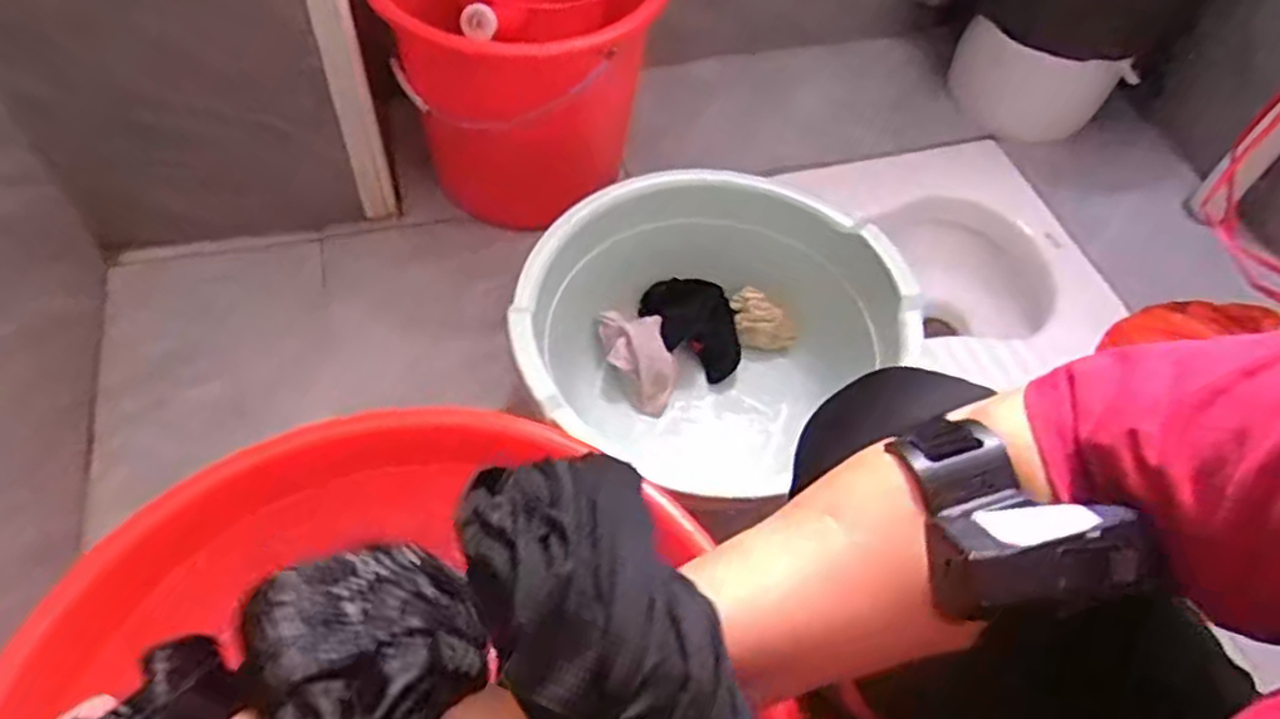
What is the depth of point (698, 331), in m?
0.893
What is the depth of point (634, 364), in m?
0.852
